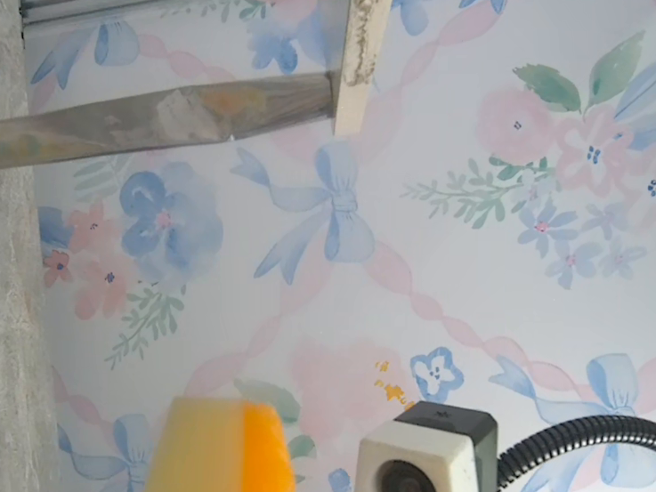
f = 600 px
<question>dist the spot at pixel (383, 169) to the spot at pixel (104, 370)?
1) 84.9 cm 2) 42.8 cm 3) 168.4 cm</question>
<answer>2)</answer>
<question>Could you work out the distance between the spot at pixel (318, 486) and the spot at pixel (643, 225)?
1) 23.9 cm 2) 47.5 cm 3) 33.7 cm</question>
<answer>2)</answer>
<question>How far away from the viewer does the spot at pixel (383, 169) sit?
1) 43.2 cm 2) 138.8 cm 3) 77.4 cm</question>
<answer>3)</answer>
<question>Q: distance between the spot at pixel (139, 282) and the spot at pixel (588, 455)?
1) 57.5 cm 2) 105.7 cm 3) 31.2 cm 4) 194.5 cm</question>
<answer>1)</answer>
